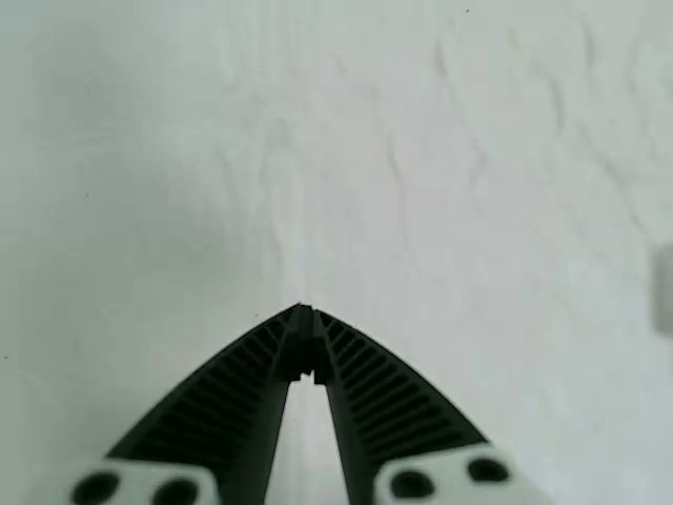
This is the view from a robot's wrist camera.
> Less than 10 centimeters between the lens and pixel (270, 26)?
No.
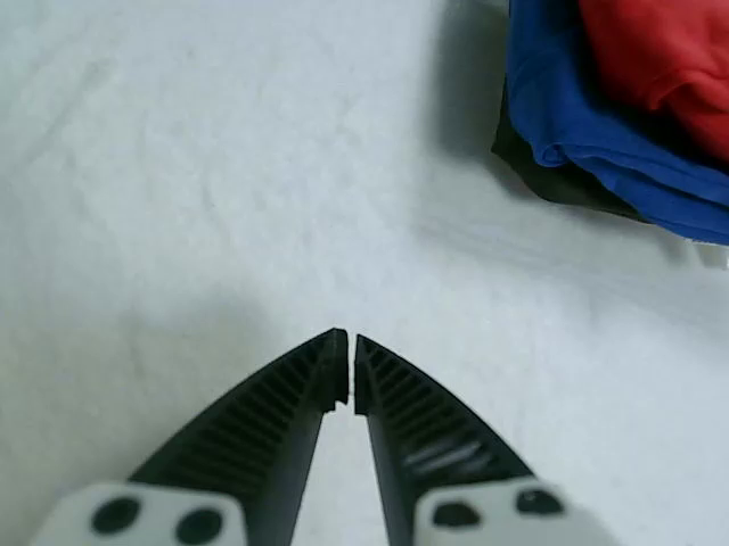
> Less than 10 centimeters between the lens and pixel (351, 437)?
No.
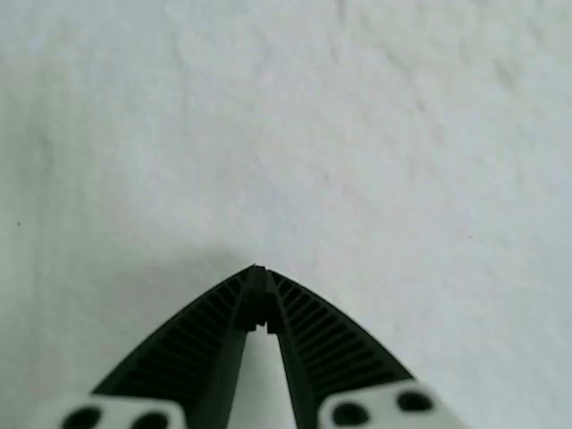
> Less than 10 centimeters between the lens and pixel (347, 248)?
No.
